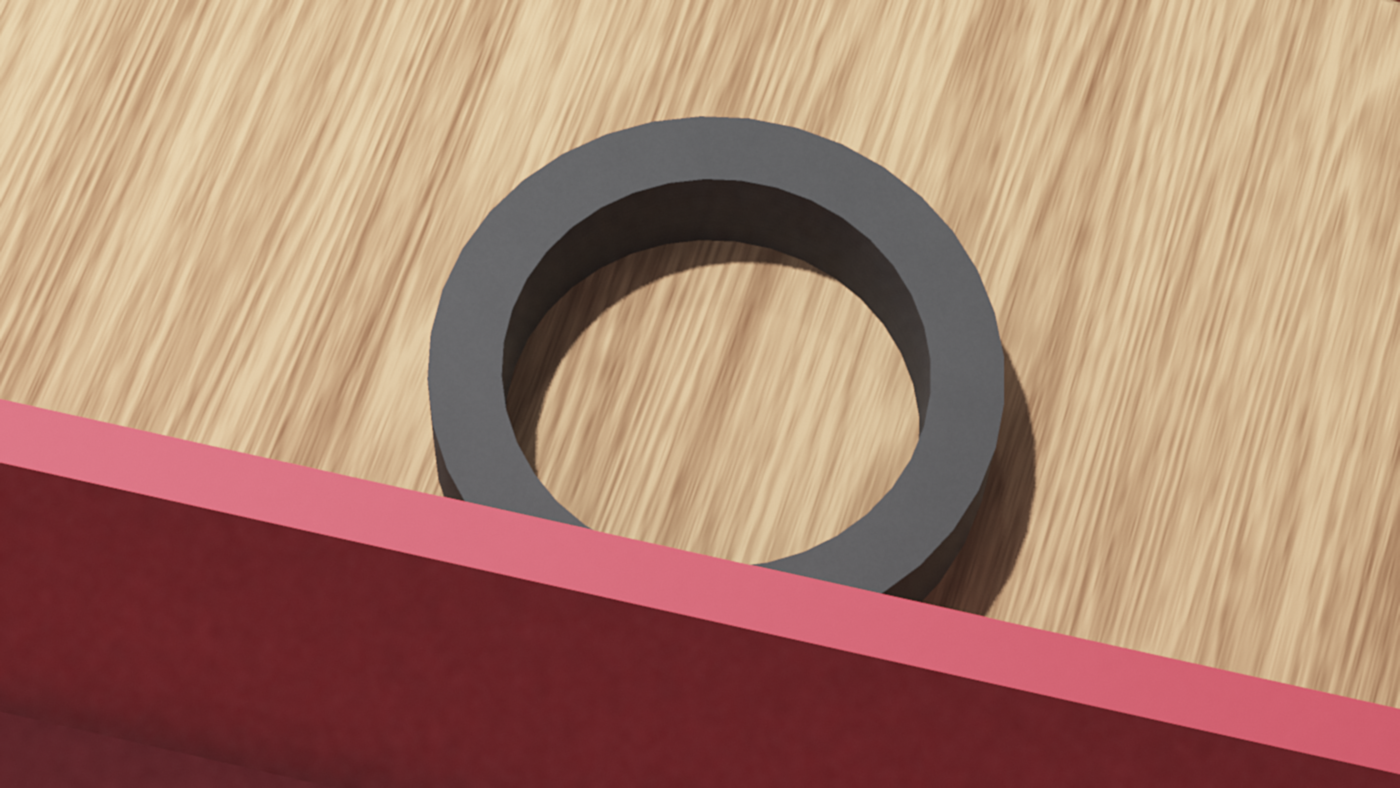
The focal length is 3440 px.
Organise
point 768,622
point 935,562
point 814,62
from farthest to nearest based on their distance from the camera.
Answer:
point 814,62
point 935,562
point 768,622

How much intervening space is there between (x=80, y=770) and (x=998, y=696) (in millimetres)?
186

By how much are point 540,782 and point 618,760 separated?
0.078 ft

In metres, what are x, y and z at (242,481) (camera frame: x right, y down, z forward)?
(-0.065, 0.012, 0.491)

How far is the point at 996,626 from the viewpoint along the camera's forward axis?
485mm

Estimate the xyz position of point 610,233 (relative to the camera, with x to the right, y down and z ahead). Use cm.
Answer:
(-1.6, -2.9, 63.2)

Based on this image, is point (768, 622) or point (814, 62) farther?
point (814, 62)

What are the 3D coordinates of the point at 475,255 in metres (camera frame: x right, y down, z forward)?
(-0.040, -0.025, 0.616)

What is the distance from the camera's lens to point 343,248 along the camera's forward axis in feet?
2.109

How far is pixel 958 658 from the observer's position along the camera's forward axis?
1.584 ft

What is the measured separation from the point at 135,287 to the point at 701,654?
0.185 meters

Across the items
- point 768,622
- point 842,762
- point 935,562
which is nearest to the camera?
point 768,622

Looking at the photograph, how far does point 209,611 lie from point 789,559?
0.366 ft

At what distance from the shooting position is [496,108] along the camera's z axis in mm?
656

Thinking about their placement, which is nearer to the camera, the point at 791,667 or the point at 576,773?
the point at 791,667

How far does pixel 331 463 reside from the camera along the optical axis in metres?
0.624

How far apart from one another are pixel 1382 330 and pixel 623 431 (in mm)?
143

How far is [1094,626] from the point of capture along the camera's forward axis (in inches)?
24.21

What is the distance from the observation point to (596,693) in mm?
522

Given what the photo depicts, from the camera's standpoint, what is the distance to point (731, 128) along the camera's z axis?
62.8cm

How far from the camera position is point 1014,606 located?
2.022ft

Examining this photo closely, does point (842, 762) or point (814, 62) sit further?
point (814, 62)

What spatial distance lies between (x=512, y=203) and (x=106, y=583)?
127 millimetres
